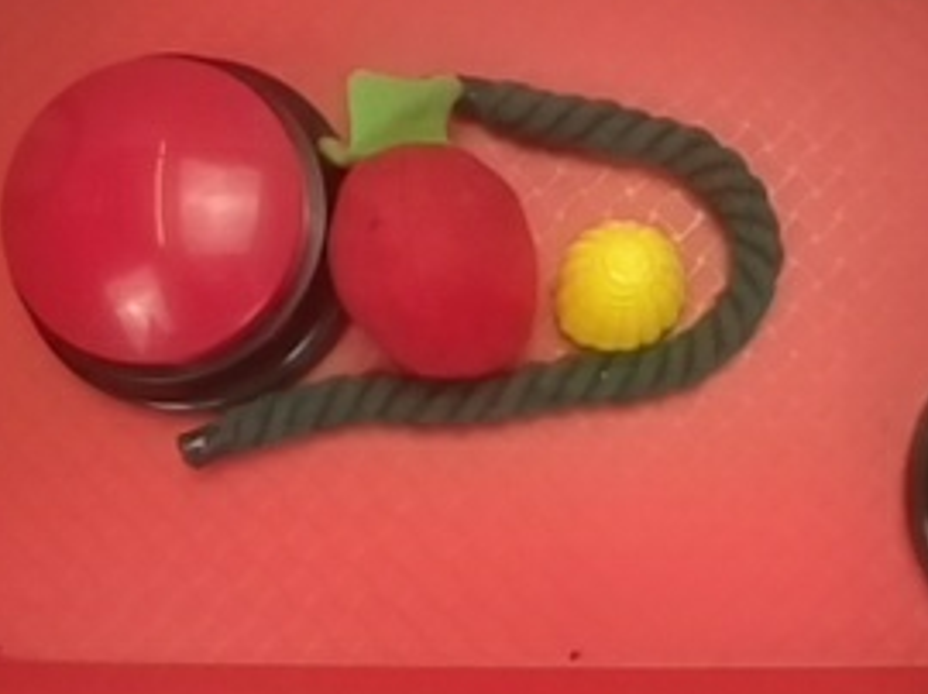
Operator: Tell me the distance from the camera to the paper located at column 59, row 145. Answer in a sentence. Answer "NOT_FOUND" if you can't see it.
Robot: NOT_FOUND
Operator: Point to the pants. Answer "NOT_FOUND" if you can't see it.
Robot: NOT_FOUND
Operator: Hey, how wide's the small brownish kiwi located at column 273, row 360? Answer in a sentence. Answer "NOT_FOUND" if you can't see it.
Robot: NOT_FOUND
